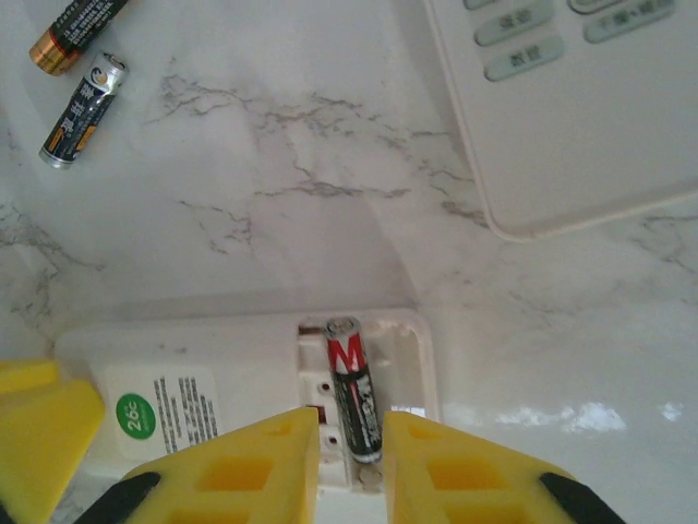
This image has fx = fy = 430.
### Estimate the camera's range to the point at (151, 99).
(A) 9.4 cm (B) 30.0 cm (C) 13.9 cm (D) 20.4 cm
(C) 13.9 cm

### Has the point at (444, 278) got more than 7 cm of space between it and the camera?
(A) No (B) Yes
(B) Yes

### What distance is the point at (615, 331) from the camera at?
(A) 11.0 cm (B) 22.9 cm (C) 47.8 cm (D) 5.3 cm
(A) 11.0 cm

